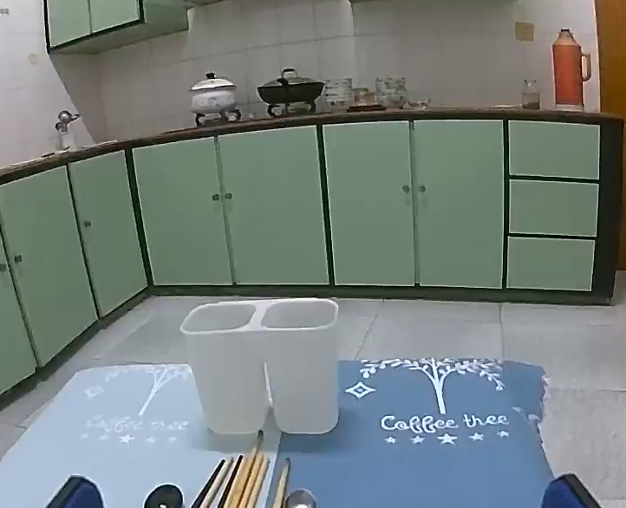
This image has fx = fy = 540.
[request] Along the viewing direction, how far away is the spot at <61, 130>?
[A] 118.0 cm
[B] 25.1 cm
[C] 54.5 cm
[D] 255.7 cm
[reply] [D] 255.7 cm
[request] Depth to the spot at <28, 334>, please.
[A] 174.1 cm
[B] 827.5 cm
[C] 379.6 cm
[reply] [A] 174.1 cm
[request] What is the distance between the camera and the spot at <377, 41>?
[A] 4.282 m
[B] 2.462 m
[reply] [B] 2.462 m
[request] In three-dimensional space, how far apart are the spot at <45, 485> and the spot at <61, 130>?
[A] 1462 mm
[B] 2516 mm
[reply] [B] 2516 mm
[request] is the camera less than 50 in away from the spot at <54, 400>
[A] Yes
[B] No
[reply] [A] Yes
